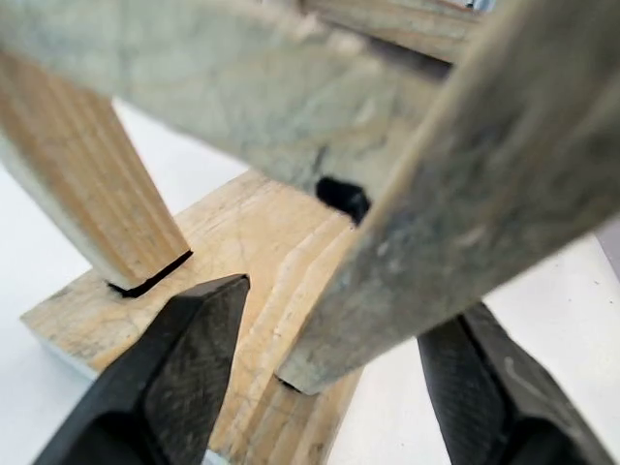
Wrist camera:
Does pixel (287, 413) or pixel (334, 316) sit farther from the camera? -> pixel (287, 413)
What's the z-distance of pixel (342, 140) from the camera? Roughly is fine. -> approximately 5 centimetres
For this image, is the camera closer to pixel (201, 421) or not, when compared with pixel (579, 357)? -> yes
What's the camera depth reading for pixel (590, 259)? Roughly is fine. -> approximately 28 centimetres
What's the straight distance from pixel (287, 413) over to pixel (579, 357)? Roughly is fine. -> approximately 21 centimetres
Distance from pixel (342, 140) to pixel (201, 421)? Roughly is fine. -> approximately 7 centimetres
Quick check: how far is pixel (590, 259) from pixel (181, 345)? Roughly is fine. -> approximately 37 centimetres
